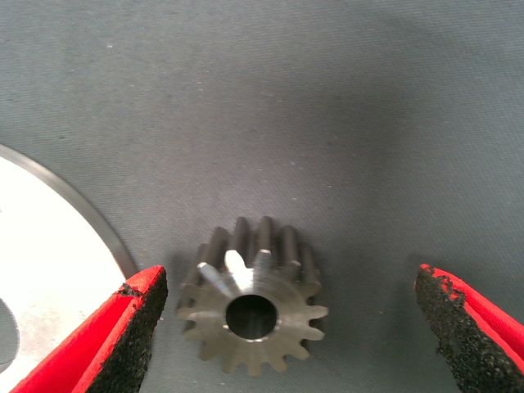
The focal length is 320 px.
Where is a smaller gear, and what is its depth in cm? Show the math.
Pixel: (252, 304)
Endpoints: (178, 316), (318, 280)
Size in the image = √((318 − 178)² + (316 − 280)²) = 145 px
Actual size ≈ 3.9 cm
Depth = focal length × actual size / size in the image = 320 × 3.9 / 145 = 8.6 cm
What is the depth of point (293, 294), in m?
0.085
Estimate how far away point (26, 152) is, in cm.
10.0
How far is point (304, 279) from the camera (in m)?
0.085
